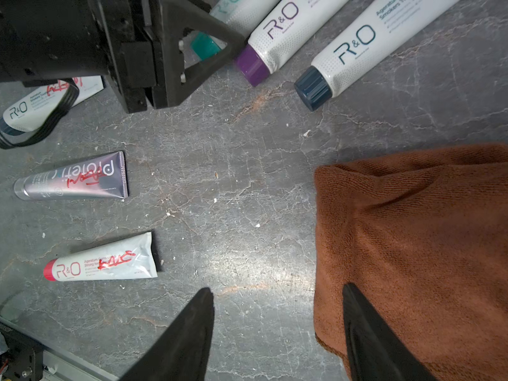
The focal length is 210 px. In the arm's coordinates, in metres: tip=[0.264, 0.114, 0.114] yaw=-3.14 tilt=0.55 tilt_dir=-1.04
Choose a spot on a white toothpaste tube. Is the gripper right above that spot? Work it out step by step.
White toothpaste tube: pixel (391, 20)
Where the gripper would land: (311, 246)
Gap right in the image ≈ 0.059 m
Gap up in the image ≈ 0.161 m
Image right, in the arm's axes = (cos(yaw), sin(yaw)) = (cos(-3.14), sin(-3.14)) = (-1.000, -0.002)
Image up, in the arm's axes = (-sin(yaw), cos(yaw)) = (0.002, -1.000)
Move = gap right × image right + gap up × image up = 0.059 × (-1.000, -0.002) + 0.161 × (0.002, -1.000) = (-0.059, -0.161) m
New position = tip + move = (0.264, 0.114) + (-0.059, -0.161) = (0.205, -0.047) m
Length of the move = √((-0.059)² + (-0.161)²) = 0.171 m
Lined up (within 0.02 m)? 0.171 ≥ 0.02, so no
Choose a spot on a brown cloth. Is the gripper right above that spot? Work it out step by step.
Brown cloth: pixel (440, 226)
Where the gripper would land: (311, 246)
Gap right in the image ≈ 0.090 m
Gap up in the image ≈ 0.027 m
Image right, in the arm's axes = (cos(yaw), sin(yaw)) = (cos(-3.14), sin(-3.14)) = (-1.000, -0.002)
Image up, in the arm's axes = (-sin(yaw), cos(yaw)) = (0.002, -1.000)
Move = gap right × image right + gap up × image up = 0.090 × (-1.000, -0.002) + 0.027 × (0.002, -1.000) = (-0.090, -0.027) m
New position = tip + move = (0.264, 0.114) + (-0.090, -0.027) = (0.174, 0.087) m
Length of the move = √((-0.090)² + (-0.027)²) = 0.094 m
Lined up (within 0.02 m)? 0.094 ≥ 0.02, so no
